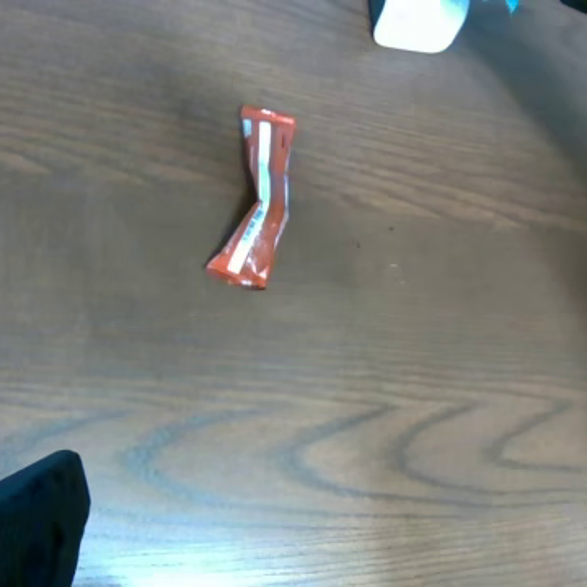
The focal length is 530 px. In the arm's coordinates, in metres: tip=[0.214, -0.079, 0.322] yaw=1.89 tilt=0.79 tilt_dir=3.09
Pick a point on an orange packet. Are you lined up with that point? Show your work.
Orange packet: pixel (243, 261)
Going straight down, the gripper lands at: (184, 449)
Gap right in the image ≈ 0.033 m
Gap up in the image ≈ 0.147 m
Image right, in the arm's axes = (cos(yaw), sin(yaw)) = (cos(1.89), sin(1.89)) = (-0.314, 0.949)
Image up, in the arm's axes = (-sin(yaw), cos(yaw)) = (-0.949, -0.314)
Move = gap right × image right + gap up × image up = 0.033 × (-0.314, 0.949) + 0.147 × (-0.949, -0.314) = (-0.150, -0.015) m
New position = tip + move = (0.214, -0.079) + (-0.150, -0.015) = (0.064, -0.094) m
Length of the move = √((-0.150)² + (-0.015)²) = 0.151 m
Lined up (within 0.02 m)? 0.151 ≥ 0.02, so no
